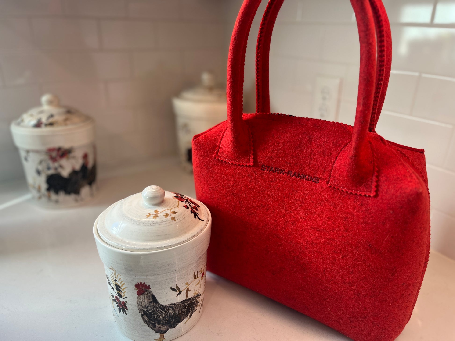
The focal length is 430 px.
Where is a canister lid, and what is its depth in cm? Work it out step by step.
Location: (152, 221)
Edge pixels: (97, 227), (208, 213)
Size in the image = sqrt((208 - 97)^2 + (227 - 213)^2) = 112 px
True size: about 13.1 cm
Depth = focal length * true size / size in the image = 430 * 13.1 / 112 = 50.3 cm
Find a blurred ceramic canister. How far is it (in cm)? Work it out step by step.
Location: (57, 153)
Edge pixels: (42, 97), (70, 205)
Size in the image = sqrt((70 - 42)^2 + (205 - 97)^2) = 112 px
True size: about 19.9 cm
Depth = focal length * true size / size in the image = 430 * 19.9 / 112 = 76.4 cm
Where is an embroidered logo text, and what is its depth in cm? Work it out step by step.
Location: (290, 173)
Edge pixels: (261, 167), (319, 180)
Size in the image = sqrt((319 - 261)^2 + (180 - 167)^2) = 59 px
True size: about 7.1 cm
Depth = focal length * true size / size in the image = 430 * 7.1 / 59 = 51.7 cm
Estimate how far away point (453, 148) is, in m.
0.627
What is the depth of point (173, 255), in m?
0.491
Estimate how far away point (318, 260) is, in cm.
51.8
